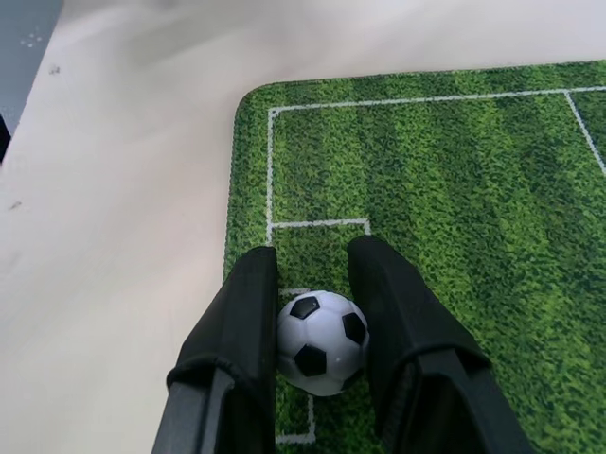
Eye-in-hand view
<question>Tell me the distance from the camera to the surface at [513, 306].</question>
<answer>9.9 centimeters</answer>
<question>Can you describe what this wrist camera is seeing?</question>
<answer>Two dark gripper fingers are positioned around a small black-and-white ball on a green mat printed to look like a sports pitch with white lines. The mat has a rounded corner and lies on a pale, whitish surface. A bit of grey shows in the top left corner.</answer>
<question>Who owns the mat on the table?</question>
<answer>The photo doesn't show who owns the mat, so I can't tell.</answer>
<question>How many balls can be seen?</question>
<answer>There is one ball.</answer>
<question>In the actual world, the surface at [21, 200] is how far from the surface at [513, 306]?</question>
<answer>16.0 centimeters</answer>
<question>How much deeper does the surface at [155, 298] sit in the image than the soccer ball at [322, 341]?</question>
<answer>3.6 centimeters</answer>
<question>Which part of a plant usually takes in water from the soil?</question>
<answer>The roots</answer>
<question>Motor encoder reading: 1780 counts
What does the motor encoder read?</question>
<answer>1780 counts</answer>
